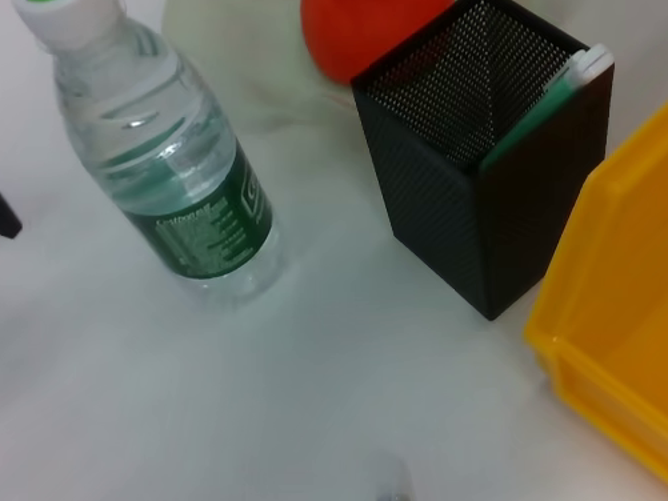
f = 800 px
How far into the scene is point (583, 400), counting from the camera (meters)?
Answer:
0.305 m
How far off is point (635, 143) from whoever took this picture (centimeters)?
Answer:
25.8 cm
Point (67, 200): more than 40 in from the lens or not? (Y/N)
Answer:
N
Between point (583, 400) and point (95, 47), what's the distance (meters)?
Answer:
0.219 m
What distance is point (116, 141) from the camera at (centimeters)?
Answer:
31.5 cm
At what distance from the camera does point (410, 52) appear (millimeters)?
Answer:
326 mm
